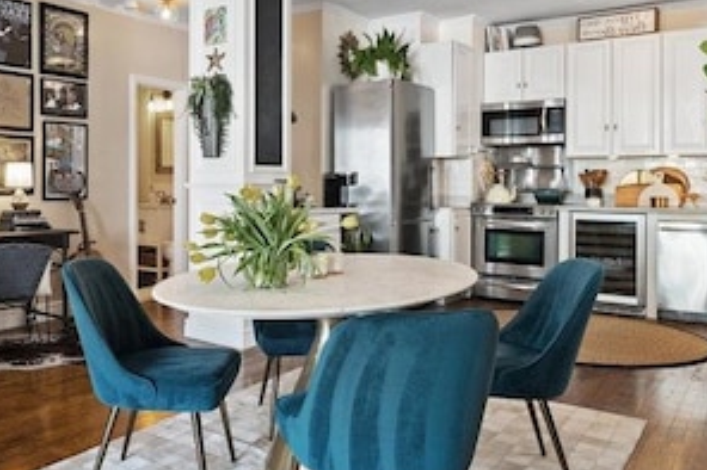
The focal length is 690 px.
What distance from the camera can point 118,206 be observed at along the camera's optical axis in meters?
5.86

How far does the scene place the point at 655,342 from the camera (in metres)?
5.24

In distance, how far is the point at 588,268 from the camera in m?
2.66

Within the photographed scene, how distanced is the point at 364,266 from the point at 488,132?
4.51 m

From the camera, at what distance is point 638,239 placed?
6119 millimetres

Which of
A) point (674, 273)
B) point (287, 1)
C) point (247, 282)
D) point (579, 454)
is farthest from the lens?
point (674, 273)

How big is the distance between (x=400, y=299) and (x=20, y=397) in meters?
2.35

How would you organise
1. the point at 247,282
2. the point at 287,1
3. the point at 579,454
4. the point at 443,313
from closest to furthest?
the point at 443,313 < the point at 247,282 < the point at 579,454 < the point at 287,1

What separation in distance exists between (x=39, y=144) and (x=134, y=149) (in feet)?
3.40

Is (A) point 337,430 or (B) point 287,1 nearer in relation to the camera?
(A) point 337,430

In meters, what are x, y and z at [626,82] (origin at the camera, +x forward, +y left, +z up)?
(6.40, -2.30, 1.35)

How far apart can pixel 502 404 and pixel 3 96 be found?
3.99 m

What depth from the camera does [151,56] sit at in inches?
243

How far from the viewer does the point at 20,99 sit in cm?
488

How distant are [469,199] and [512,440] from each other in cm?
391

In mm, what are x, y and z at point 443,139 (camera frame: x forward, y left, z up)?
(6562, -779, 899)

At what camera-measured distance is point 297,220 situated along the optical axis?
7.71 ft

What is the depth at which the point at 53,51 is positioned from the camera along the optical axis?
514 centimetres

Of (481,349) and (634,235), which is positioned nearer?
(481,349)

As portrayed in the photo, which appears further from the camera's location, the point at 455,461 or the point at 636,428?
the point at 636,428

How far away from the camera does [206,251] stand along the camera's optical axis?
8.11 feet

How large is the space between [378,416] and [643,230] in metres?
4.94

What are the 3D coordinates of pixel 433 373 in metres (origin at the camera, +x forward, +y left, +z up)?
(1.71, -0.18, -0.33)
